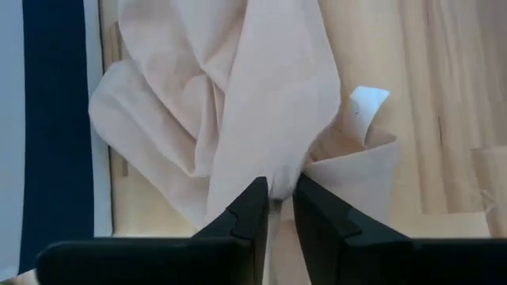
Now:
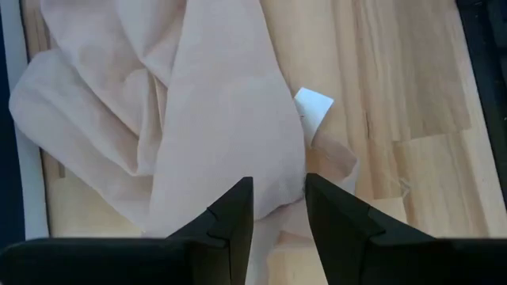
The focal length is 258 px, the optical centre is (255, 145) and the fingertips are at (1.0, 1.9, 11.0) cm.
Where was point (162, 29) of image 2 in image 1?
[221, 37]
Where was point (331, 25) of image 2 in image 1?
[397, 22]
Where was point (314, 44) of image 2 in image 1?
[378, 41]
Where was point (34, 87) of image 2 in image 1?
[108, 94]
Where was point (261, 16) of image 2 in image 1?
[319, 18]
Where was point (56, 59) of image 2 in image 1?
[128, 68]
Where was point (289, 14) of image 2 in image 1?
[350, 13]
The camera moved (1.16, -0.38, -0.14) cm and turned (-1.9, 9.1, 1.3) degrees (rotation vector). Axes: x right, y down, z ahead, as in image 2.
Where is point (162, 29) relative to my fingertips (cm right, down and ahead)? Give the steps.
Same point in image 1: (221, 37)
Lens distortion: small, but the point shifts too little to triangulate reliably
Estimated depth ≈ 22.2 cm
Right of the camera ≈ -8.1 cm
Down from the camera ≈ -10.1 cm
Offset = (right, down, depth) − fingertips = (-8.1, -10.1, 22.2) − (1.0, 1.9, 11.0) = (-9.1, -12.0, 11.2) cm
If I closed now, would that point be between the fingertips? no
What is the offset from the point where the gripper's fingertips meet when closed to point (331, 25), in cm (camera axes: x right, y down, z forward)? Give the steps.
Same point in image 1: (397, 22)
Lens distortion: small
With the camera's turn undone = (397, 22) rotated by (1.9, -9.1, -1.3) degrees = (347, 18)
Parallax in x = 347 − 331 = 16 px
Pixels from centre = 347 − 255 = 92 px
Depth = (focal length × move right − pixels from centre × move ahead) ÷ parallax = (258 × 1.16 − 92 × (-0.14)) ÷ 16 = (299.28 − (-12.88)) ÷ 16 = 312.16 ÷ 16 = 19.5 cm
Right of the camera = (x − centre x) × depth ÷ focal length = (331 − 255) × 19.5 ÷ 258 = 5.7 cm
Down from the camera = (y − centre y) × depth ÷ focal length = (25 − 145) × 19.5 ÷ 258 = -9.1 cm
Offset = (right, down, depth) − fingertips = (5.7, -9.1, 19.5) − (1.0, 1.9, 11.0) = (4.7, -11.0, 8.5) cm
If I closed now, would that point be between the fingertips? no
